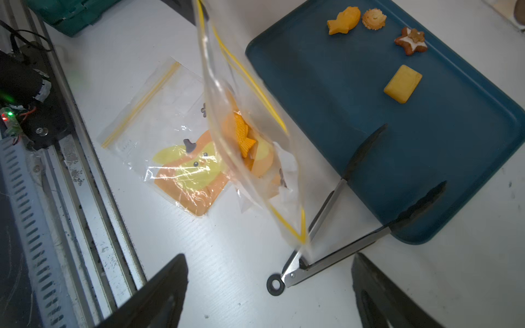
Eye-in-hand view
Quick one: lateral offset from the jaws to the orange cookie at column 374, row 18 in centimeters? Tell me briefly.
Approximately 18.4 centimeters to the right.
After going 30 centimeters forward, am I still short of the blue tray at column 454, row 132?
no
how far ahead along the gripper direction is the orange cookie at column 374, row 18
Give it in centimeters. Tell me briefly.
32.5 centimeters.
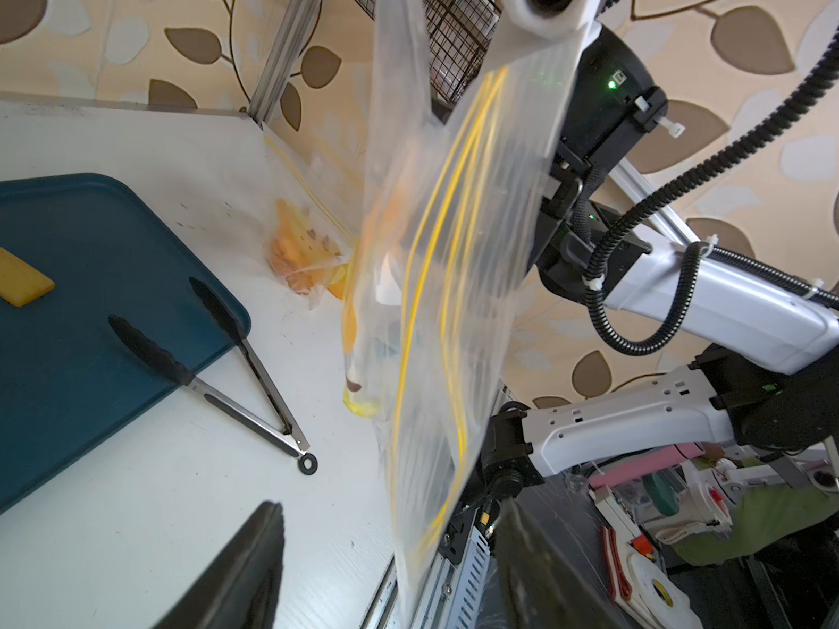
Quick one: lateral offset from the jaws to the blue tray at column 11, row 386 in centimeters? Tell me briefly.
Approximately 30.9 centimeters to the left.
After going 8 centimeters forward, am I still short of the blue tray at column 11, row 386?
yes
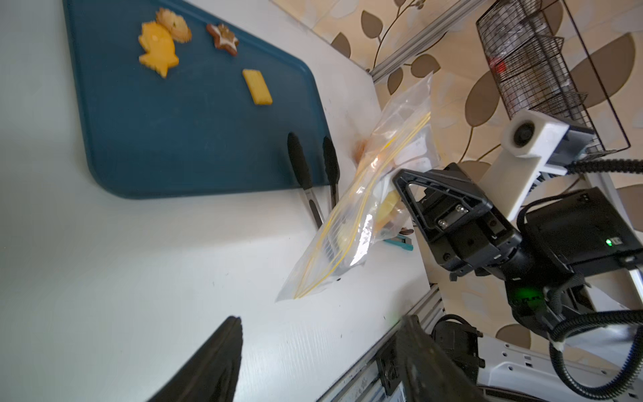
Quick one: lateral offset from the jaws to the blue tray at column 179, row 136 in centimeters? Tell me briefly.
Approximately 17.3 centimeters to the left.
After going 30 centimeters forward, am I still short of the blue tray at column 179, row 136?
no
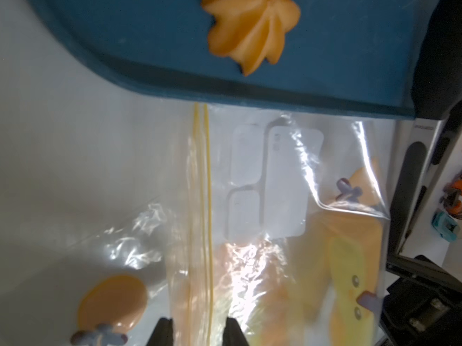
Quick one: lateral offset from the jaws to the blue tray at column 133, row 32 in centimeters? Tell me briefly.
Approximately 2.0 centimeters to the left.
